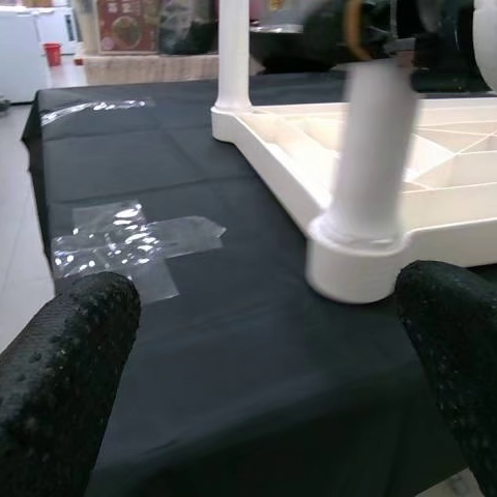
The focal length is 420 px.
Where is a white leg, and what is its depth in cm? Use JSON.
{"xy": [355, 245], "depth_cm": 24.4}
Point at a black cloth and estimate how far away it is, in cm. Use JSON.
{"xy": [263, 387], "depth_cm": 20.2}
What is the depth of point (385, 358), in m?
0.22
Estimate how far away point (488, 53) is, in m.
0.15
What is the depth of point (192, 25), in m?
1.31
